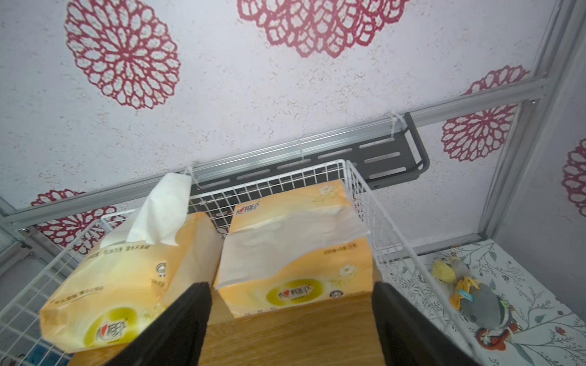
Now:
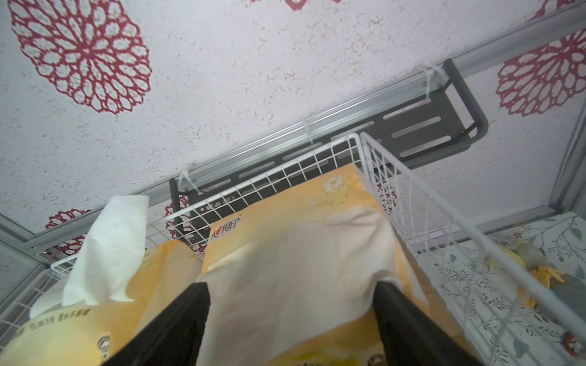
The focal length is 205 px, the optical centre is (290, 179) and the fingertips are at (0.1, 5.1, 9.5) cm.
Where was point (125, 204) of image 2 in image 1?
[176, 179]
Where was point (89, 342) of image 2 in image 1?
[149, 266]
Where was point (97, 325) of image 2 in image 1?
[156, 255]
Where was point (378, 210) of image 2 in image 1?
[353, 209]
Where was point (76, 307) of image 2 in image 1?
[139, 243]
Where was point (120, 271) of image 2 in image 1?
[168, 225]
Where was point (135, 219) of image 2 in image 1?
[182, 191]
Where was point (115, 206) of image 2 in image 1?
[169, 180]
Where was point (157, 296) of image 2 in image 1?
[193, 246]
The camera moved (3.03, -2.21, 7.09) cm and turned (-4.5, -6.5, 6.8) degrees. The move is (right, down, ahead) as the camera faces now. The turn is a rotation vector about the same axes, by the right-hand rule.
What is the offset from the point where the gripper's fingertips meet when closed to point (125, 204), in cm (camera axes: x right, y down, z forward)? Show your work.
Same point in image 1: (176, 179)
Lens distortion: small
Without the rotation = (176, 179) rotated by (4.5, 6.5, -6.8) degrees = (204, 175)
Parallax in x = 204 - 125 = 79 px
Pixels from centre = 204 - 290 = -86 px
Depth = (focal length * move right - pixels from centre * move ahead) / parallax = (205 * 3.03 - (-86) * 7.09) / 79 = (621.15 - (-609.74)) / 79 = 1230.89 / 79 = 15.6 cm
Right of the camera = (x - centre x) * depth / focal length = (125 - 290) * 15.6 / 205 = -12.6 cm
Down from the camera = (y - centre y) * depth / focal length = (204 - 179) * 15.6 / 205 = 1.9 cm
Offset = (right, down, depth) - fingertips = (-12.6, 1.9, 15.6) - (0.1, 5.1, 9.5) = (-12.7, -3.2, 6.1) cm
Between the fingers? no
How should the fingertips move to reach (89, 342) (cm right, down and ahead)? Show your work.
Same point in image 1: (149, 266)
Lens distortion: small
Without the rotation = (149, 266) rotated by (4.5, 6.5, -6.8) degrees = (194, 256)
Parallax in x = 194 - 89 = 105 px
Pixels from centre = 194 - 290 = -96 px
Depth = (focal length * move right - pixels from centre * move ahead) / parallax = (205 * 3.03 - (-96) * 7.09) / 105 = (621.15 - (-680.64)) / 105 = 1301.79 / 105 = 12.4 cm
Right of the camera: about -12.2 cm
Down from the camera: about 9.3 cm
Offset = (right, down, depth) - fingertips = (-12.2, 9.3, 12.4) - (0.1, 5.1, 9.5) = (-12.3, 4.2, 2.9) cm
Between the fingers? no
